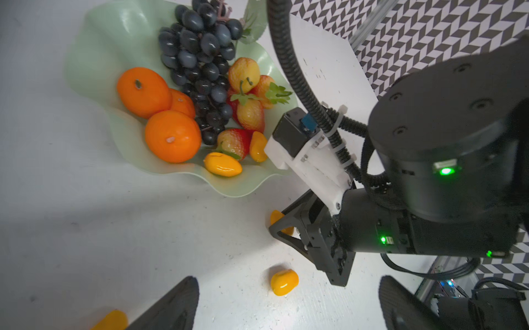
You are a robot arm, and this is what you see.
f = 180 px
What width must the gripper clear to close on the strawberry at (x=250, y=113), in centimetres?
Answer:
About 3.5 centimetres.
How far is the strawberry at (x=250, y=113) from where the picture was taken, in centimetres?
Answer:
It's roughly 22.6 centimetres from the lens.
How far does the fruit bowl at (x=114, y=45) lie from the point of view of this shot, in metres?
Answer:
The camera is 0.171 metres from the fruit bowl at (x=114, y=45).
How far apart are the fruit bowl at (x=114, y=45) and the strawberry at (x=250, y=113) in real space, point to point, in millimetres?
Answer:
I'd say 137 millimetres.
